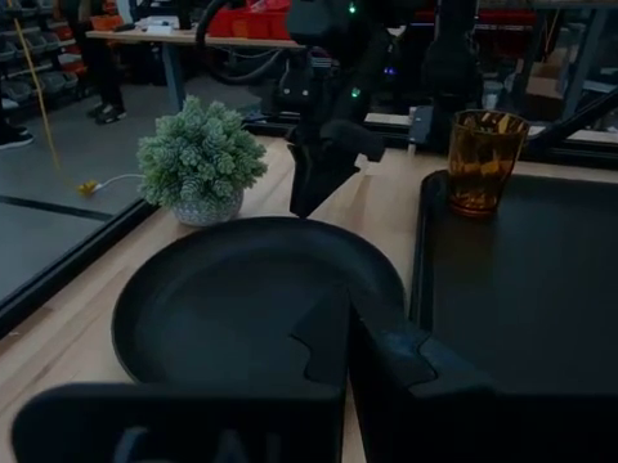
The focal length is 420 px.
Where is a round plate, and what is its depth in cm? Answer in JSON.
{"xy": [216, 297], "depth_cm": 39.8}
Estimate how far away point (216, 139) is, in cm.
44.2
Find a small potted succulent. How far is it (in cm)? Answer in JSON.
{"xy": [200, 158], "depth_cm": 43.7}
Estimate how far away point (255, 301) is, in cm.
39.4
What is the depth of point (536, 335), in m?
0.35
